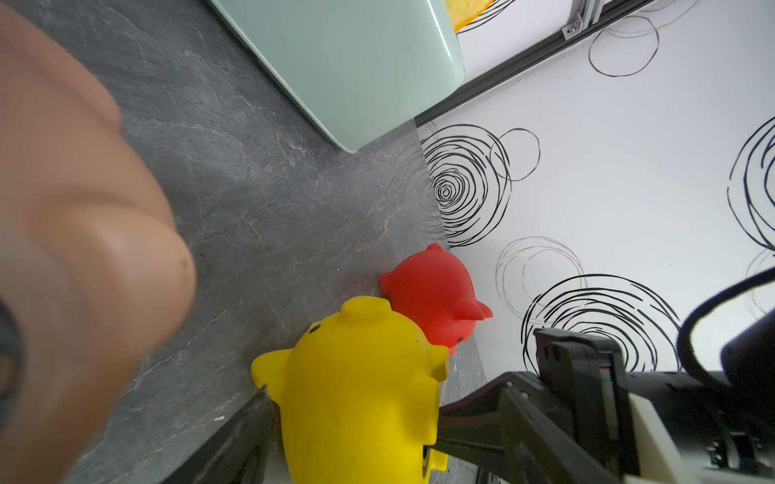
how much further does the gripper need to advance to be level with the red piggy bank at 429,288 -> 18.6 cm.
How far left or right of the fingertips is the red piggy bank at 429,288? -> Right 4.9 cm.
How far are you from the yellow pig at 353,385? Measure from the fingertips. -> 4.4 cm.
